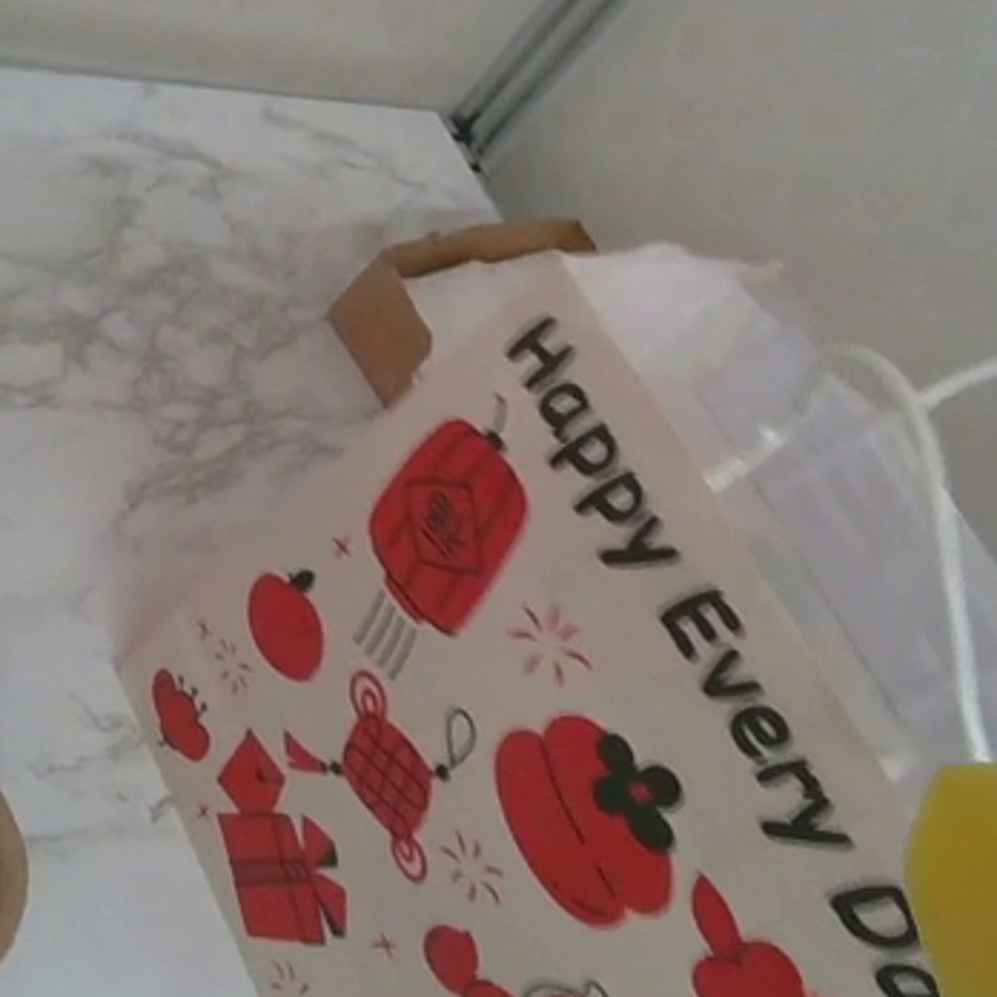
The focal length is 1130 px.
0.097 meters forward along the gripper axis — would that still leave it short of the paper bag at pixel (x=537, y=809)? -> Yes.
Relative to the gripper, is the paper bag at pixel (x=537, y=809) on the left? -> No.
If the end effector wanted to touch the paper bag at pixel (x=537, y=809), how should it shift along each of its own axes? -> Right 0.049 meters, then down 0.156 meters, then forward 0.148 meters.
